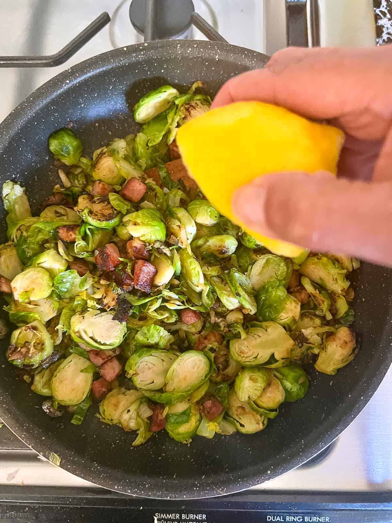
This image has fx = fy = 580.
Operator: I'd like the distance from the camera to the brussels sprout at (262, 345). Answer in cm.
Robot: 37.5 centimeters.
Operator: How far does the camera sit from the spot at pixel (343, 333)? Answer in cm.
Robot: 36.6 centimeters.
Operator: Quick one: the diced bacon at (143, 275) or the spot at pixel (306, 83), which is farther out from the camera?
Robot: The diced bacon at (143, 275).
Operator: Please give distance of the spot at pixel (110, 194) from the brussels sprout at (262, 345). Answer in cm.
Robot: 14.1 centimeters.
Operator: From this vantage point, how far off is the spot at pixel (73, 167)? Answer in cm.
Robot: 41.6 centimeters.
Operator: Camera distance of the spot at pixel (110, 194)? Answer in cm.
Robot: 38.9 centimeters.
